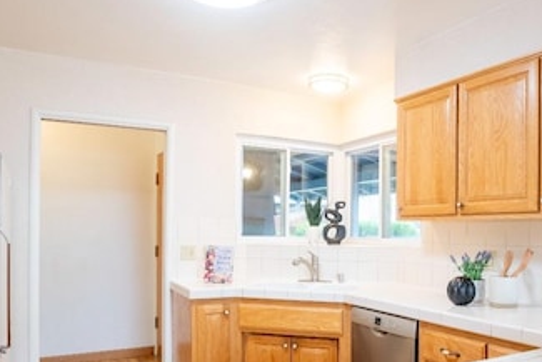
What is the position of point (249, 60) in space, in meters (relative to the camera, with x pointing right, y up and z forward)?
(-0.12, 0.77, 3.33)

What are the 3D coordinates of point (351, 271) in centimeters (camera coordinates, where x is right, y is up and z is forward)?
(62, -69, 355)

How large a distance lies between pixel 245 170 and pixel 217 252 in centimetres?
80

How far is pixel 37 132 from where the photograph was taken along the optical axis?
11.0ft

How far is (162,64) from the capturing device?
352cm

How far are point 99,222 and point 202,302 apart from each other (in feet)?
7.17

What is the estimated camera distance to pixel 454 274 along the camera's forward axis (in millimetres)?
2830

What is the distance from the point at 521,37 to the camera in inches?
88.0

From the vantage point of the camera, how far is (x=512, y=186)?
7.10 feet

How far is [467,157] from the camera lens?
7.94ft

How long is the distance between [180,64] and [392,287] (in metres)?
2.09

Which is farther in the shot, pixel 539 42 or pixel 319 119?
pixel 319 119

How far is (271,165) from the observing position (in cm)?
406

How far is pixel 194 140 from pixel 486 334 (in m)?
2.52

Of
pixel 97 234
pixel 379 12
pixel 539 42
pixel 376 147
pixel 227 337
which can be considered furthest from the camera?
pixel 97 234

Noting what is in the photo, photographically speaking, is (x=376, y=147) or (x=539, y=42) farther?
(x=376, y=147)

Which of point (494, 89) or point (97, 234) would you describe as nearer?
point (494, 89)

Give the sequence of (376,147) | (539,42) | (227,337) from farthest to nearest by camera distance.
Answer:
(376,147), (227,337), (539,42)

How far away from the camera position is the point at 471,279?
7.70ft

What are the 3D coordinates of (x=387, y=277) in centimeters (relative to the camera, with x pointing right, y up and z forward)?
(86, -71, 335)

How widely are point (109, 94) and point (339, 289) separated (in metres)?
2.05

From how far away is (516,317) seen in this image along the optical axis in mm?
1953

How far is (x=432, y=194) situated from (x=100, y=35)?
2.12 m
